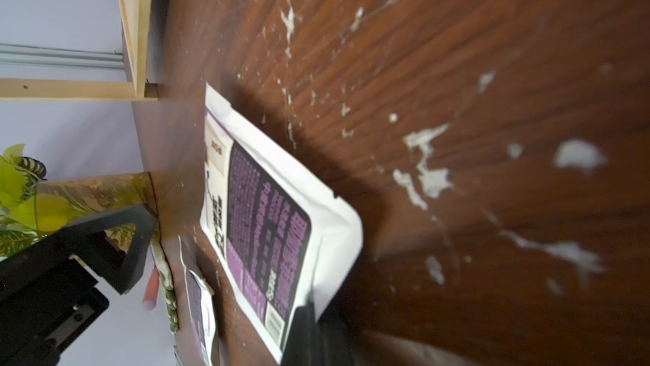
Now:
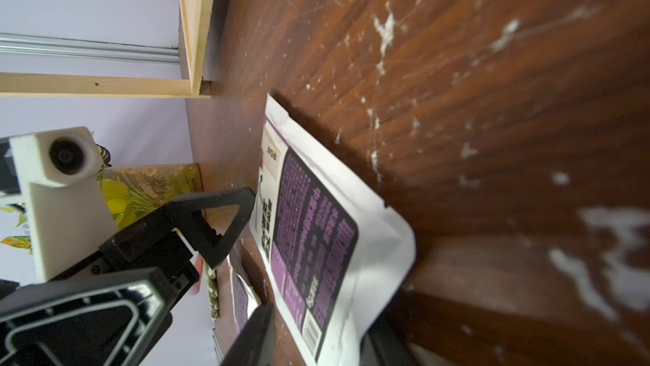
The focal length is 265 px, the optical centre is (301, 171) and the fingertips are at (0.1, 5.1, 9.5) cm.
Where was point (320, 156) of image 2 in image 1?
[263, 147]
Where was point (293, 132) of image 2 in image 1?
[236, 124]
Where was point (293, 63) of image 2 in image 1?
[226, 56]
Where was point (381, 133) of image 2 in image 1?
[292, 107]
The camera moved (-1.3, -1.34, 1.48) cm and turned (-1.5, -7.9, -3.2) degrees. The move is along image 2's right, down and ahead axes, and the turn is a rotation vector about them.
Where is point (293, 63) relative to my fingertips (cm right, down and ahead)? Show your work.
Same point in image 1: (226, 56)
Lens distortion: small
Corrected for the turn = (226, 56) rotated by (1.5, 7.9, 3.2) degrees = (270, 48)
Shift in x = 270 - 293 = -23 px
Pixels from centre = 270 - 301 = -31 px
Depth = (focal length * move right - pixels from centre * move ahead) / shift = (265 * (-1.3) - (-31) * 1.48) / (-23) = (-344.5 - (-45.88)) / (-23) = -298.62 / (-23) = 13.0 cm
Right of the camera ≈ -0.4 cm
Down from the camera ≈ -5.0 cm
Offset = (right, down, depth) - fingertips = (-0.4, -5.0, 13.0) - (0.1, 5.1, 9.5) = (-0.5, -10.1, 3.5) cm
Between the fingers? no
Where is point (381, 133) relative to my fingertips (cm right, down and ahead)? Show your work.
Same point in image 1: (292, 107)
Lens distortion: small
Corrected for the turn = (292, 107) rotated by (1.5, 7.9, 3.2) degrees = (333, 100)
Shift in x = 333 - 381 = -48 px
Pixels from centre = 333 - 301 = 32 px
Depth = (focal length * move right - pixels from centre * move ahead) / shift = (265 * (-1.3) - 32 * 1.48) / (-48) = (-344.5 - 47.36) / (-48) = -391.86 / (-48) = 8.2 cm
Right of the camera = (x - centre x) * depth / focal length = (381 - 301) * 8.2 / 265 = 2.5 cm
Down from the camera = (y - centre y) * depth / focal length = (133 - 171) * 8.2 / 265 = -1.2 cm
Offset = (right, down, depth) - fingertips = (2.5, -1.2, 8.2) - (0.1, 5.1, 9.5) = (2.4, -6.3, -1.3) cm
Between the fingers? no
